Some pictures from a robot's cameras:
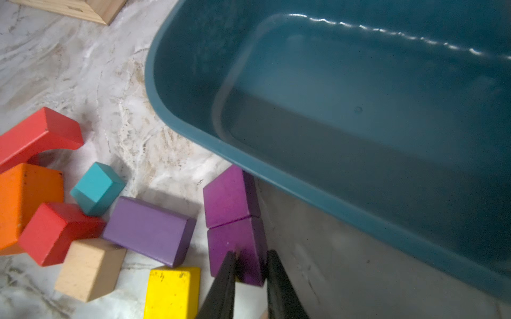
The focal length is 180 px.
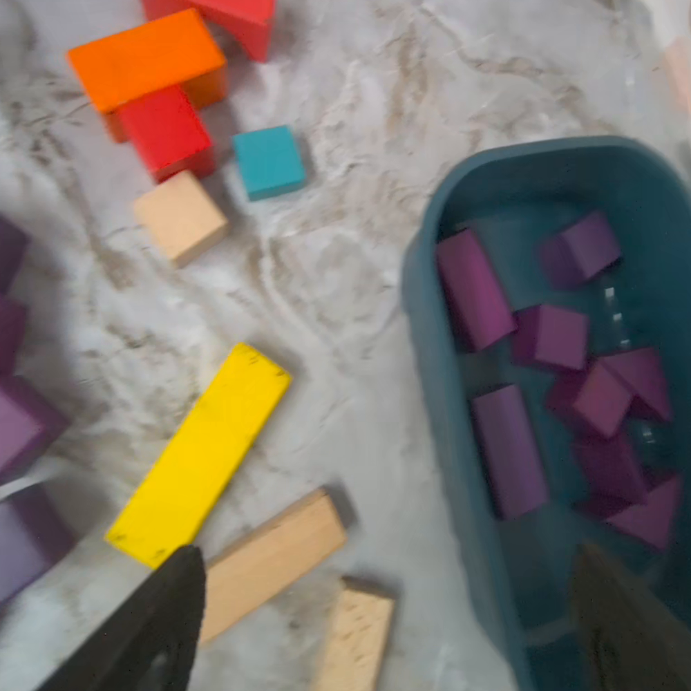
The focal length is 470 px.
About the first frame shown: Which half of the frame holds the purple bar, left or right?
left
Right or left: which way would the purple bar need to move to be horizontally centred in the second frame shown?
left
